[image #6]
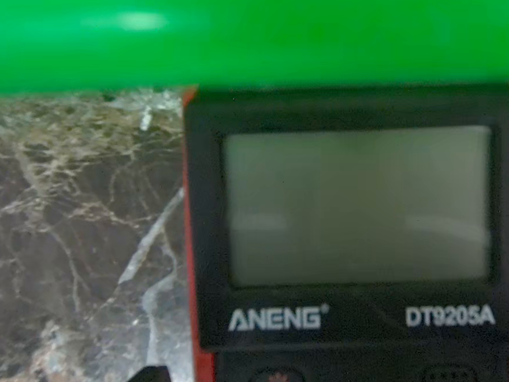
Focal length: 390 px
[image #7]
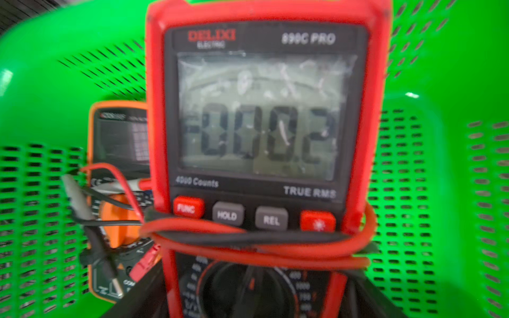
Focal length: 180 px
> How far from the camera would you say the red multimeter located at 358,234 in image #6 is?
around 9.2 cm
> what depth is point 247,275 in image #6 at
around 9.9 cm
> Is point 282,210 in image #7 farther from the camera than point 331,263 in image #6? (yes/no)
no
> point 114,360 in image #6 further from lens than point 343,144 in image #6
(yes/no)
yes
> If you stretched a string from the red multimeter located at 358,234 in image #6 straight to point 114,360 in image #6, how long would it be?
around 9.6 cm
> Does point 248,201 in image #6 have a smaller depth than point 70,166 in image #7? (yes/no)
yes
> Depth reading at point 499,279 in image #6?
around 8.3 cm
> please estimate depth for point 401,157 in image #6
around 8.8 cm
